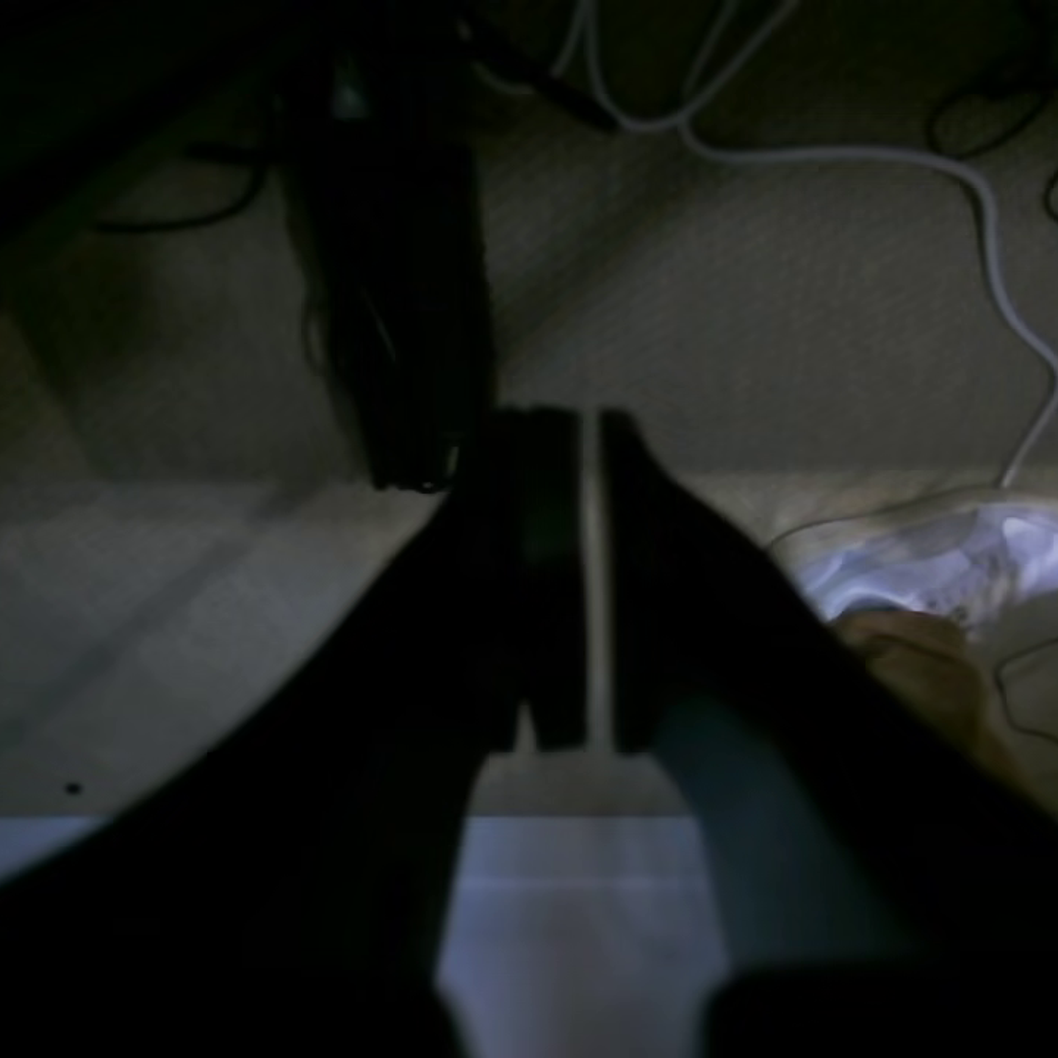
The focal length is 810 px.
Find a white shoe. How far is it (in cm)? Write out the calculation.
Location: (952, 556)
Edge pixels: (928, 498), (956, 622)
Span in the image = √((956 - 928)² + (622 - 498)²) = 127 px
Real span ≈ 12.5 cm
Distance = focal length × real span / span in the image = 810 × 12.5 / 127 = 79.7 cm
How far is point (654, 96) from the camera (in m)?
0.559
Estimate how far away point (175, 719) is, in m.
1.005
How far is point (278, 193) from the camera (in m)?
0.605
